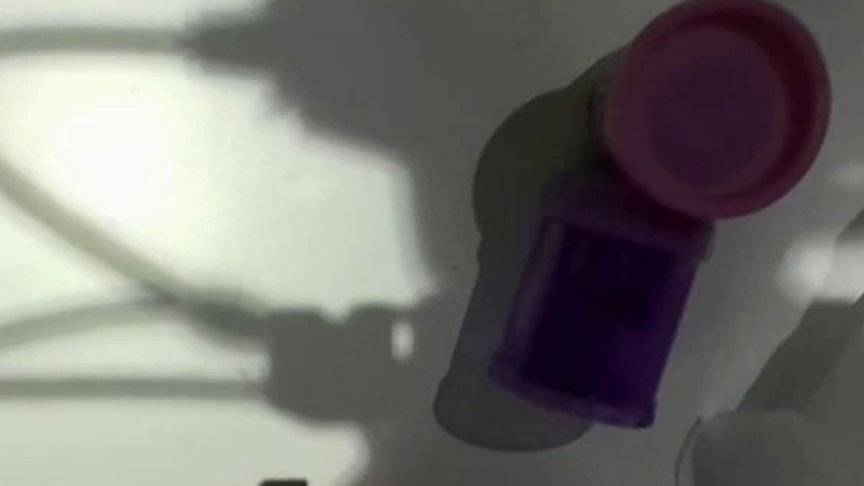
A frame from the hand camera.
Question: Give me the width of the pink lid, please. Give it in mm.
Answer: about 49 millimeters

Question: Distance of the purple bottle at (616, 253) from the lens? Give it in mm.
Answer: about 261 millimeters

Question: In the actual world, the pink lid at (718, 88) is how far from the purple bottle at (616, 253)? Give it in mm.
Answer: about 45 millimeters

